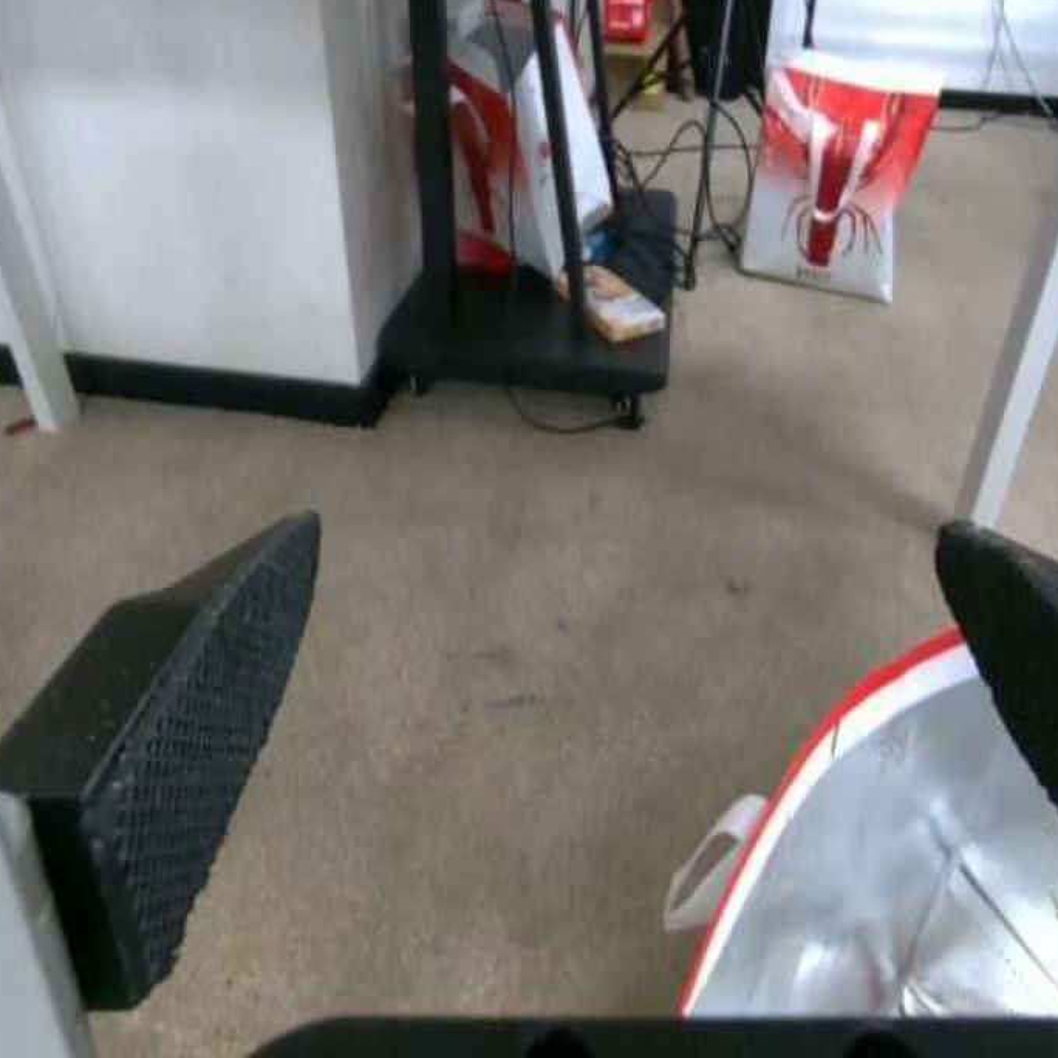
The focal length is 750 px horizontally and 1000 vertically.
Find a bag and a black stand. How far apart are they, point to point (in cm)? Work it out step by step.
Bag: pixel (845, 124), depth ≈ 131.4 cm
Black stand: pixel (463, 325), depth ≈ 109.8 cm
Gap in the image plane ≈ 71.0 cm
Depth gap = 131.4 - 109.8 = 21.6 cm
Total distance = √(gap in the image plane² + depth gap²) = √(71.0² + 21.6²) = 74.2 cm
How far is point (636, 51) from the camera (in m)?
2.32
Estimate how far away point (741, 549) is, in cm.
89.2
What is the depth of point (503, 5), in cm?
113.1
